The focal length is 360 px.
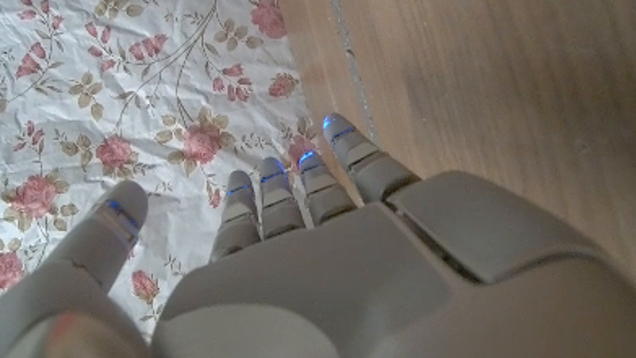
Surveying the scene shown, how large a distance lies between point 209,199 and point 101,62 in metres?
0.244

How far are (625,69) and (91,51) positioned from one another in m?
0.578

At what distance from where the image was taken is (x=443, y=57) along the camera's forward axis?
0.181 meters

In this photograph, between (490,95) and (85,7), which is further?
(85,7)

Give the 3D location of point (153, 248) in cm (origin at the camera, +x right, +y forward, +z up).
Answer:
(-23.2, 49.2, -8.8)

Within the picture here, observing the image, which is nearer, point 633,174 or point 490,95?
point 633,174

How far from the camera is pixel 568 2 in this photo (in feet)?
0.371

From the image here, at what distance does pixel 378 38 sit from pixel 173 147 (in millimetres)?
364

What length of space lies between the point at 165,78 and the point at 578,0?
500 millimetres

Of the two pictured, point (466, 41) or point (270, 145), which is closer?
point (466, 41)

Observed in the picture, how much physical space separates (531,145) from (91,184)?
517mm

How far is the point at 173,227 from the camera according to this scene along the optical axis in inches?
19.80

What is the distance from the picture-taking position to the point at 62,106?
48.0cm

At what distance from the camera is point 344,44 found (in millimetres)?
310

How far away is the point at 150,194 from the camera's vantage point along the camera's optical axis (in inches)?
19.53

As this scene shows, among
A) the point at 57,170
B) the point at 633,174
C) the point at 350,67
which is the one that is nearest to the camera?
the point at 633,174

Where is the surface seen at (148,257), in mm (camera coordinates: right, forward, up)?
(-238, 490, -100)

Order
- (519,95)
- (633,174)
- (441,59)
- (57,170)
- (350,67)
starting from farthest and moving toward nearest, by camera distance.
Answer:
(57,170), (350,67), (441,59), (519,95), (633,174)

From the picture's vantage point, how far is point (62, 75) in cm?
48.0

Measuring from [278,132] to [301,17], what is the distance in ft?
0.559

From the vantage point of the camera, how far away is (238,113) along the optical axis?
526mm

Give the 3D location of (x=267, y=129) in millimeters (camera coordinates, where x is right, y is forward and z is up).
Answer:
(-79, 538, 70)

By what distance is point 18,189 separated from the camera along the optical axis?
457 millimetres
